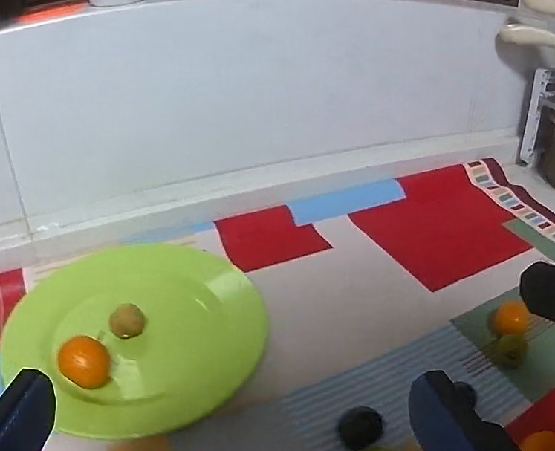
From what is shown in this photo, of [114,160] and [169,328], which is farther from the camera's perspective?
[114,160]

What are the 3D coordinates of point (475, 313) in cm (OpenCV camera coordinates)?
(18.0, 7.7, 38.1)

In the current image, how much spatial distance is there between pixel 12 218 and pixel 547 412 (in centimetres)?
49.9

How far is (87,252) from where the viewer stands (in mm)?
425

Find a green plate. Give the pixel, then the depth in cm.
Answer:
(208, 338), 34.5 cm

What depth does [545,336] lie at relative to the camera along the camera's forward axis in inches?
13.81

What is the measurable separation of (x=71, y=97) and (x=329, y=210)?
11.71 inches

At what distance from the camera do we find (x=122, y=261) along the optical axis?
410mm

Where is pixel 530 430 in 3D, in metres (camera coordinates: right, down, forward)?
(0.188, 0.144, 0.270)

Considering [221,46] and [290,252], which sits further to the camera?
[290,252]

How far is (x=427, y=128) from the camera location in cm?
57.6

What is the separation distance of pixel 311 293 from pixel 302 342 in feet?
0.201

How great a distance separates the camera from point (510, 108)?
0.635 m

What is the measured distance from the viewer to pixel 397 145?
565mm

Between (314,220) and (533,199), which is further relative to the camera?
(533,199)

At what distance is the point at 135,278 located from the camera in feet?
1.306

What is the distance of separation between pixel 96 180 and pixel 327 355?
26.8 cm

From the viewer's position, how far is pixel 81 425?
0.255 m

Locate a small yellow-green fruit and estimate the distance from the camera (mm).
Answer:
(128,319), 337 mm
